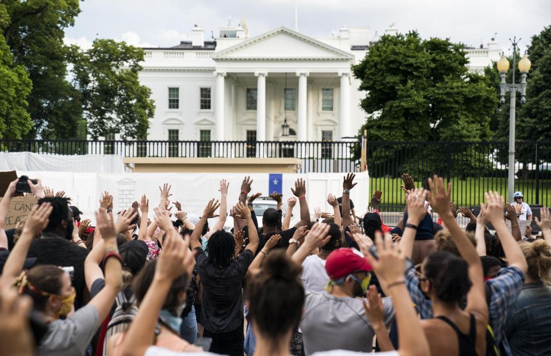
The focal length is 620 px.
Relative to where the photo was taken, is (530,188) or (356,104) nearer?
(530,188)

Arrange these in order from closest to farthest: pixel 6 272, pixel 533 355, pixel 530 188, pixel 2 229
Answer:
pixel 6 272
pixel 533 355
pixel 2 229
pixel 530 188

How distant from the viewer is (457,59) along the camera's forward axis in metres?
42.5

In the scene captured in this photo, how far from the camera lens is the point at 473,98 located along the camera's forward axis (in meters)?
41.0

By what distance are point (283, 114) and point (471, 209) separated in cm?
4996

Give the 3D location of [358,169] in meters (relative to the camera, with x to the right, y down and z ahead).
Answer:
(3.89, -0.42, 29.06)

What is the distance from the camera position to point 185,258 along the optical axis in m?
2.60

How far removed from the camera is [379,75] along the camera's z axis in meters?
42.7

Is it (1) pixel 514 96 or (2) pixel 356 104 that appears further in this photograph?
(2) pixel 356 104

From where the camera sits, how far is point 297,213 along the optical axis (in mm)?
16812

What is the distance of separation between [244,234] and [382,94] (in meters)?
37.8

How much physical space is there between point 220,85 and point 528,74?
28.9 m

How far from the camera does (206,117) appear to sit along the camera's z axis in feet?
226

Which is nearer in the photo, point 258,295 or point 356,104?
point 258,295

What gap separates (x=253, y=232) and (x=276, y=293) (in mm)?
2921

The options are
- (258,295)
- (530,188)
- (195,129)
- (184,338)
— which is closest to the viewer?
(258,295)

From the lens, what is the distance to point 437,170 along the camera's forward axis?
2681 cm

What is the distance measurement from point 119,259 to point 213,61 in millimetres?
66120

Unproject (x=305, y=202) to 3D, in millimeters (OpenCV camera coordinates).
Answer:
(344, 275, 7023)

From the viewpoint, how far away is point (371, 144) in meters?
21.2

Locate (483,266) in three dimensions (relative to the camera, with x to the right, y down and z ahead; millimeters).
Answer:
(1426, 607, 4254)

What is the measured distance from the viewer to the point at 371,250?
2.80 metres

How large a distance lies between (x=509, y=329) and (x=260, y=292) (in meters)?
2.17
